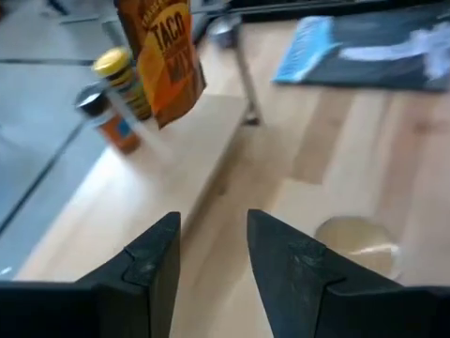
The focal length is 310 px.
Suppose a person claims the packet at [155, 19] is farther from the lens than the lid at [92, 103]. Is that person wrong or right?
wrong
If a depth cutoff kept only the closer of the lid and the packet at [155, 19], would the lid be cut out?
yes
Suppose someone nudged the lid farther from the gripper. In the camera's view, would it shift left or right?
left
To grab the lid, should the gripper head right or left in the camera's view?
left
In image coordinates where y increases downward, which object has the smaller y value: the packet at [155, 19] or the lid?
the packet
